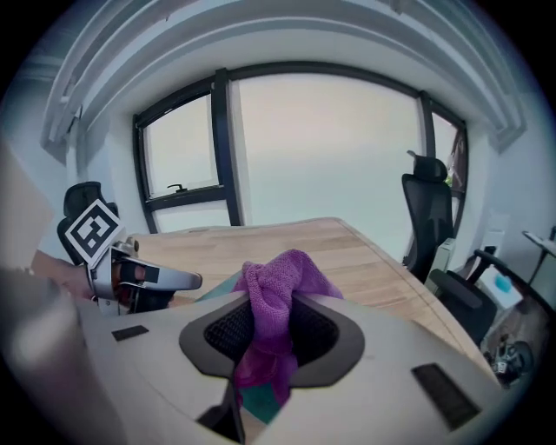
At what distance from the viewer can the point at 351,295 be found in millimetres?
195

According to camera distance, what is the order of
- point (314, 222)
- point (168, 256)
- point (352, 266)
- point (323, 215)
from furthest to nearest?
point (323, 215) > point (314, 222) > point (168, 256) > point (352, 266)

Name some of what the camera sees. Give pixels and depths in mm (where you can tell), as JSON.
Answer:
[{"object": "cloth", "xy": [274, 300], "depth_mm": 81}, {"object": "book", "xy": [259, 402]}]

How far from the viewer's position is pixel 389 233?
3.160 feet

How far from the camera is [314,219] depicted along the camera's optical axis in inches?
23.39

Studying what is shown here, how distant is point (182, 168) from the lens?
0.85 meters

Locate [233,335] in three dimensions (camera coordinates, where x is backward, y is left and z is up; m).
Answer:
(-0.064, 0.026, -0.065)

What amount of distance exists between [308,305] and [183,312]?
0.236 ft

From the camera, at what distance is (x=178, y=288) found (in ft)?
0.45

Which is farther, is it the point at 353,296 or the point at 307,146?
the point at 307,146

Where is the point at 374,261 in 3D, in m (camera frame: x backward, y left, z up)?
(-0.267, -0.238, -0.082)

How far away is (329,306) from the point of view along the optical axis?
2.72 inches

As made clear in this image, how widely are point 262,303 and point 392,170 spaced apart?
127.2cm

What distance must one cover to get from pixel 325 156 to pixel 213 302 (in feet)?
3.21

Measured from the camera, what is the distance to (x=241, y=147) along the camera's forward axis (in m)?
0.81

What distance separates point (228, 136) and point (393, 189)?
128.3 cm

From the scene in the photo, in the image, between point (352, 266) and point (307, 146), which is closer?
point (352, 266)

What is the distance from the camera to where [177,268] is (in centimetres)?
30.4
